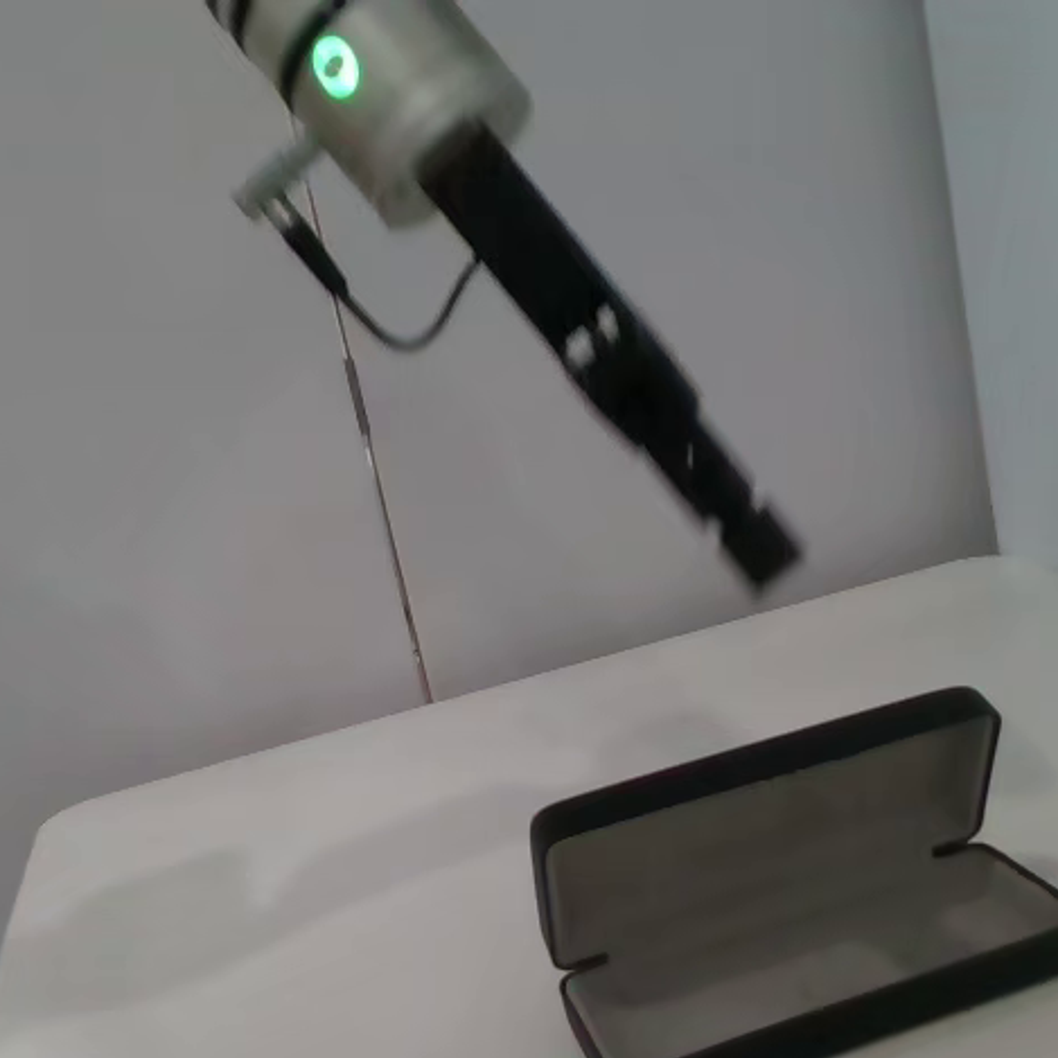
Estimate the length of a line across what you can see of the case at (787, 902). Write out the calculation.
Real size ~ 17.4 cm
Opposite edges: (559, 969), (984, 845)
Size in the image = sqrt((984 - 559)**2 + (969 - 845)**2) = 443 px
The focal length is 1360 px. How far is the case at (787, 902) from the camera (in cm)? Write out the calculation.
Distance from the camera = focal length * real size / size in the image = 1360 * 17.4 / 443 = 53.4 cm
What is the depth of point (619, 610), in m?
0.889
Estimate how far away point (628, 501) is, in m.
0.874
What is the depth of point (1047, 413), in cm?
81.9
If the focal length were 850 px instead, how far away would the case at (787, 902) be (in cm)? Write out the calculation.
Distance from the camera = focal length * real size / size in the image = 850 * 17.4 / 443 = 33.4 cm
